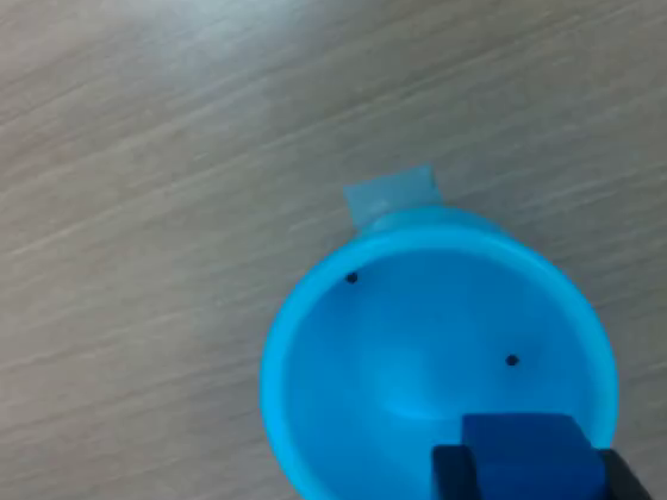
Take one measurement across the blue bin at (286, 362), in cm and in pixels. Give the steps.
Physical size ≈ 9.7 cm
Edges: (265, 421), (582, 296)
Apparent size = sqrt((582 - 265)^2 + (421 - 296)^2) = 341 px
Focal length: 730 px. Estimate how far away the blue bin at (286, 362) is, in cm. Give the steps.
Depth = focal length * physical size / apparent size = 730 * 9.7 / 341 = 20.8 cm
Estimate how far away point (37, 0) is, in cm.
25.7
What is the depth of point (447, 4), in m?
0.248
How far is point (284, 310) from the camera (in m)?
0.203
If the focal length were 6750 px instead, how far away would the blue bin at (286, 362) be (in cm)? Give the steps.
Depth = focal length * physical size / apparent size = 6750 * 9.7 / 341 = 192.0 cm
